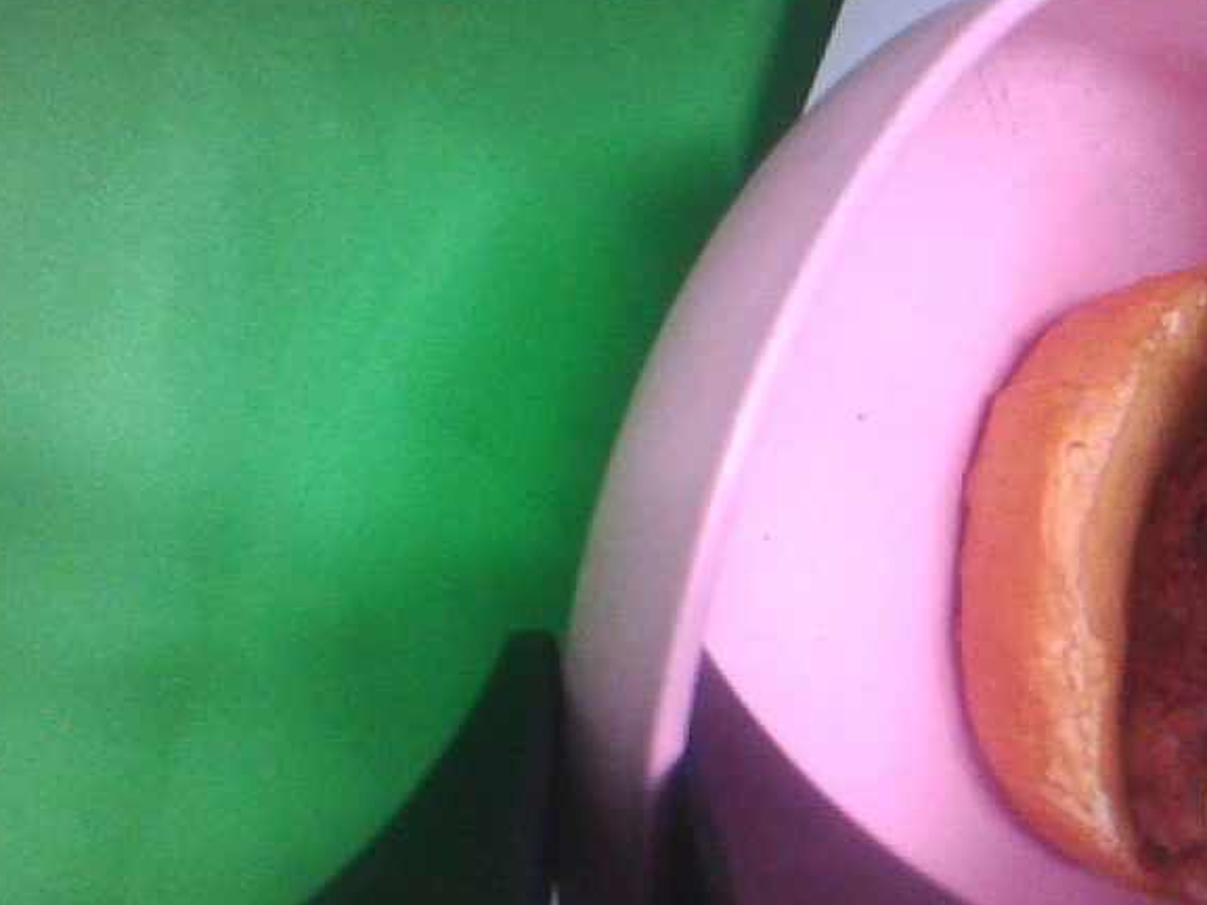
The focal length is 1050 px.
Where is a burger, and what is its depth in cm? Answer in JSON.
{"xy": [1103, 602], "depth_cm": 15.2}
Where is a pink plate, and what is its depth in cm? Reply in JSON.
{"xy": [828, 495], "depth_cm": 14.4}
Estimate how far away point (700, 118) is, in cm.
20.3
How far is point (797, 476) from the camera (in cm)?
13.9
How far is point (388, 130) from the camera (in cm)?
16.7
